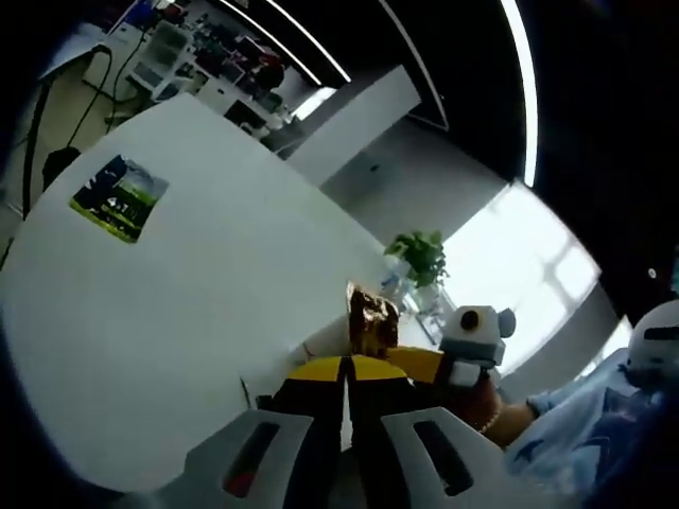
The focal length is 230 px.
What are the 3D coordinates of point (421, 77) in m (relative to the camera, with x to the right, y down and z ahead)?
(1.160, -2.628, 2.431)

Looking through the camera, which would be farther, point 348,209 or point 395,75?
point 348,209

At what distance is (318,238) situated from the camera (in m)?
0.717

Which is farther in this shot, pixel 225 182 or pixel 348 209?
pixel 348 209

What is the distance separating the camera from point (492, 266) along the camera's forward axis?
2.186 meters

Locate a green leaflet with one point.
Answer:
(119, 198)

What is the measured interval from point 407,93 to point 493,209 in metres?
2.000

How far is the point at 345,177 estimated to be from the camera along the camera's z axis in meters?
3.850

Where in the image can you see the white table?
[191,318]

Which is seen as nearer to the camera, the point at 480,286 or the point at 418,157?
the point at 480,286

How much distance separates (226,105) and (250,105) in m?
0.337

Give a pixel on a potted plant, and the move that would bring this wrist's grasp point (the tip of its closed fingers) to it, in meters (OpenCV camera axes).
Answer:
(422, 257), offset (0.432, -0.037, 1.049)

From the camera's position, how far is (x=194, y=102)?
606 mm

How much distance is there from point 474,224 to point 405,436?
2.934 metres

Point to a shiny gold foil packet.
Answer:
[371,321]

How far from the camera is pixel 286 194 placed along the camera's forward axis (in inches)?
30.00

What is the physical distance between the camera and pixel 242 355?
221 millimetres

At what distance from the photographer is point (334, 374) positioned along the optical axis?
3.48 inches

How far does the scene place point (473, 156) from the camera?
8.887ft

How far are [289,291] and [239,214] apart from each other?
18.6 cm

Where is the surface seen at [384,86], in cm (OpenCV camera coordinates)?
(54.8, -225.5, 236.6)
